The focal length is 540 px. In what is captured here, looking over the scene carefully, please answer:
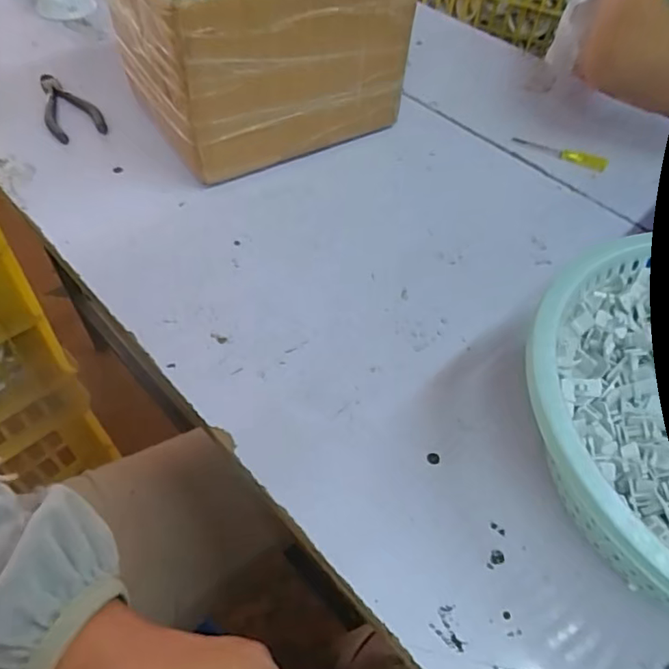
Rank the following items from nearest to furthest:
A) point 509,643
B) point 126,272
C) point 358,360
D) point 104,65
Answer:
1. point 509,643
2. point 358,360
3. point 126,272
4. point 104,65

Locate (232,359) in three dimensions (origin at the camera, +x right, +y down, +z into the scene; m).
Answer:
(-0.072, 0.018, 0.381)

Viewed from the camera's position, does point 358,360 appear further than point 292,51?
No

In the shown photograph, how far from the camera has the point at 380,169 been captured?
52.5 centimetres

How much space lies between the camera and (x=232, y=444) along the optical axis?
341 millimetres

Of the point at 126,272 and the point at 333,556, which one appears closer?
the point at 333,556

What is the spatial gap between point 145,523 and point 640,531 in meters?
0.370

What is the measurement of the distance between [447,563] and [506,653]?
5.1 centimetres

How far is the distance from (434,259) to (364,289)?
68 millimetres

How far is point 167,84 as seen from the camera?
0.438 m

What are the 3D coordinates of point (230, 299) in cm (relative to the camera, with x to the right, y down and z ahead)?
(-8.0, -2.7, 41.3)

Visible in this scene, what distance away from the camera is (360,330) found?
1.314 feet

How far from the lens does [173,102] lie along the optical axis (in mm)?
440

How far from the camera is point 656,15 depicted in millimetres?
503

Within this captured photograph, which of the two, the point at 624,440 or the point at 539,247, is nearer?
the point at 624,440

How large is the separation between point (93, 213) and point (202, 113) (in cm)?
13.3

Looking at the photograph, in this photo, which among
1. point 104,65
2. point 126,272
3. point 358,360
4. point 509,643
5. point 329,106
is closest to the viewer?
point 509,643

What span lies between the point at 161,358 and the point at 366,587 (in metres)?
0.203

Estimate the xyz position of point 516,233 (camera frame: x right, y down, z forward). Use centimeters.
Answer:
(16.1, -8.9, 47.6)

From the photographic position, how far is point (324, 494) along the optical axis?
1.060 feet

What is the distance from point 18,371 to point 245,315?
49.9 cm

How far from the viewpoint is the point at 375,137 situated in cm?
55.5

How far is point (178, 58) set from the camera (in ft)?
1.315
